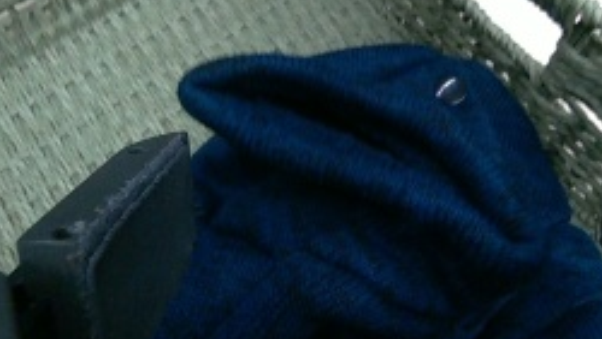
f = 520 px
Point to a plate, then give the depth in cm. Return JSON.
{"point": null, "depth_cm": null}
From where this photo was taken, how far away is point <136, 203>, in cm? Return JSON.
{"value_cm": 7.8}
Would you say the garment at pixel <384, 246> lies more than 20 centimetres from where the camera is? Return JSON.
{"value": false}
